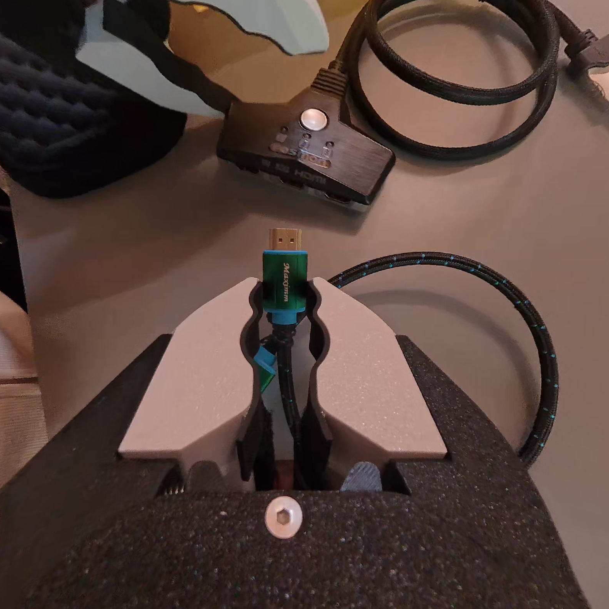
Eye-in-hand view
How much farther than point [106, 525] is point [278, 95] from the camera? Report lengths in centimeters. 15.6 centimetres
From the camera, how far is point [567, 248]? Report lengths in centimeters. 18.0 centimetres
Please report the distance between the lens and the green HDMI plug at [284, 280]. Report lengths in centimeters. 13.4 centimetres
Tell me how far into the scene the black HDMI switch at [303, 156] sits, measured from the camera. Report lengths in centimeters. 16.7 centimetres
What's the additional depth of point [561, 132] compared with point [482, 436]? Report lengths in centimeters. 12.5 centimetres
